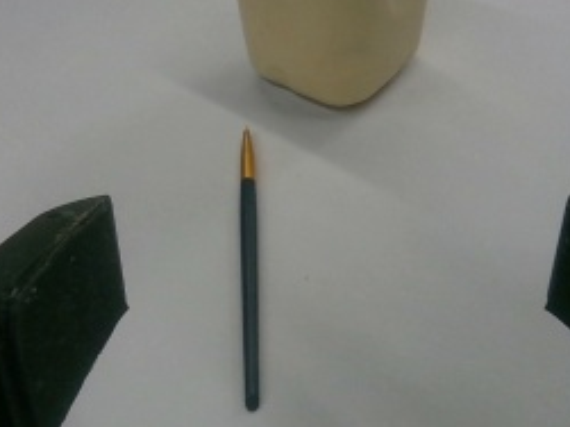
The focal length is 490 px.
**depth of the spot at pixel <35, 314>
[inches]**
Approx. 2.7 inches

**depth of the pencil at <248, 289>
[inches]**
Approx. 7.9 inches

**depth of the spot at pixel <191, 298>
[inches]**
Approx. 8.0 inches

